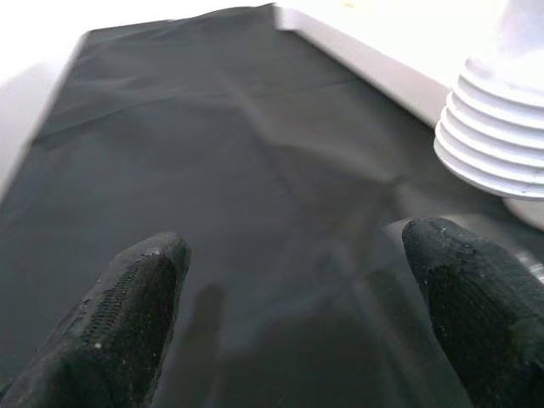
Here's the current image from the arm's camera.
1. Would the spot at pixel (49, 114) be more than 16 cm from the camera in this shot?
Yes.
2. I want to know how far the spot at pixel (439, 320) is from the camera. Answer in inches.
3.2 in.
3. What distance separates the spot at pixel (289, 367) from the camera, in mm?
137 mm.
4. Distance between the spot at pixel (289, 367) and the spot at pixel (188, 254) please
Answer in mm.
69 mm.
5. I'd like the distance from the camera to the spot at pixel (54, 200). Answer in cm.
22.7 cm.
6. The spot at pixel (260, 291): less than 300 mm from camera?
Yes.
